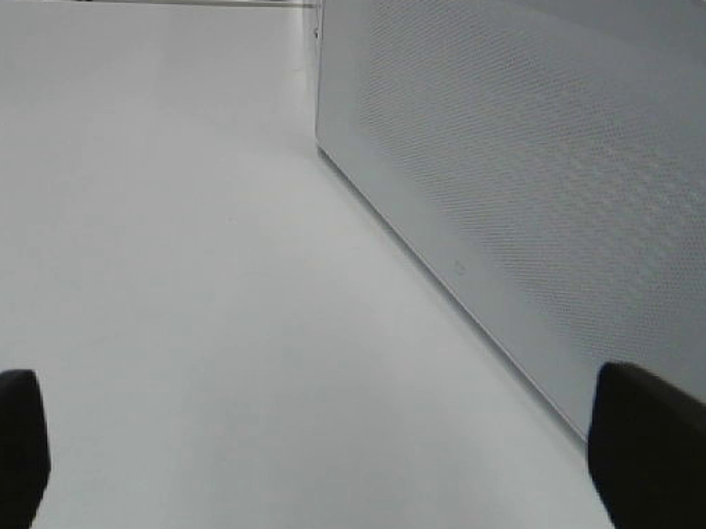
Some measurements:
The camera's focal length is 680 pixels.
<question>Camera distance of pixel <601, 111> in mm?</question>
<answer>278 mm.</answer>
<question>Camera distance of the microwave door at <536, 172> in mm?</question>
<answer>326 mm.</answer>
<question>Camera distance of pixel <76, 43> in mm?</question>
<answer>609 mm.</answer>
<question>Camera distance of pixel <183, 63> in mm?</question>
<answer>597 mm.</answer>
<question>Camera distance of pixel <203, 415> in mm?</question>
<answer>382 mm.</answer>
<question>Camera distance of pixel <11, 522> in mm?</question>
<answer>107 mm.</answer>
